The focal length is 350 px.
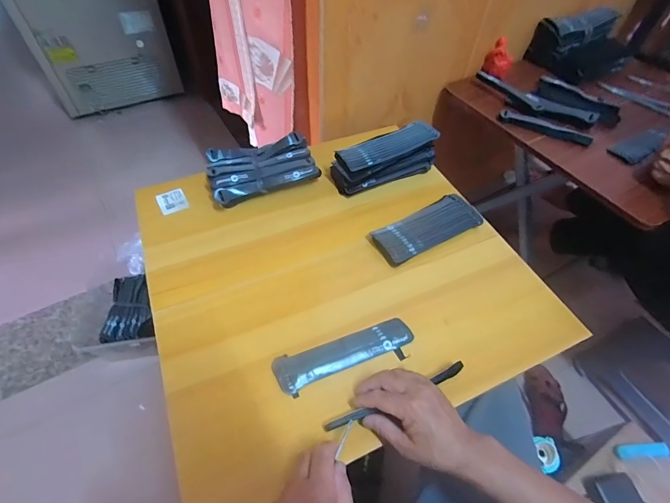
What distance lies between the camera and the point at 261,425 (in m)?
0.447

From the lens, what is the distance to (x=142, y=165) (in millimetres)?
1837

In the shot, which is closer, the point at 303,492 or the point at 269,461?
the point at 303,492

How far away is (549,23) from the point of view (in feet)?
3.107

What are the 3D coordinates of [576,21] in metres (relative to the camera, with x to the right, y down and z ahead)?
(0.642, -0.610, 0.938)

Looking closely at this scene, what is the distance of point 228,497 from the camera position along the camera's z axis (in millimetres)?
400

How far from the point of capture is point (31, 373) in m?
0.963

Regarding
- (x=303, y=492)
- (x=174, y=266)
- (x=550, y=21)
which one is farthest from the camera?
(x=550, y=21)

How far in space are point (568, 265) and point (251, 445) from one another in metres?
0.953

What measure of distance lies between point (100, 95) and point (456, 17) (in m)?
1.566

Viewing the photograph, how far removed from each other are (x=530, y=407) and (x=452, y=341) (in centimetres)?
38.9

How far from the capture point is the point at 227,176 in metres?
0.655

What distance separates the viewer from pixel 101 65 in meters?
1.529

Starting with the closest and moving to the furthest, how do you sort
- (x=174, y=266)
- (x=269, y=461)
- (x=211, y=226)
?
(x=269, y=461), (x=174, y=266), (x=211, y=226)

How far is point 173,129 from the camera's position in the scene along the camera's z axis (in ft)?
6.090

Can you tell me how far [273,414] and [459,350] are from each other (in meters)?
0.430

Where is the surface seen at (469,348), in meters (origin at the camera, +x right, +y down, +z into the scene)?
(0.271, 0.196, 0.713)

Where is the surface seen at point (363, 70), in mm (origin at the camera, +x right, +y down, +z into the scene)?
(64, -401, 783)

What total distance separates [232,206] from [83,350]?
0.661 meters

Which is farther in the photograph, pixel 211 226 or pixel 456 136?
pixel 456 136

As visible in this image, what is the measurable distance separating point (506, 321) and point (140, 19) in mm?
1772

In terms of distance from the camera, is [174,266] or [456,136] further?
[456,136]

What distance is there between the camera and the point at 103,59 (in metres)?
1.516
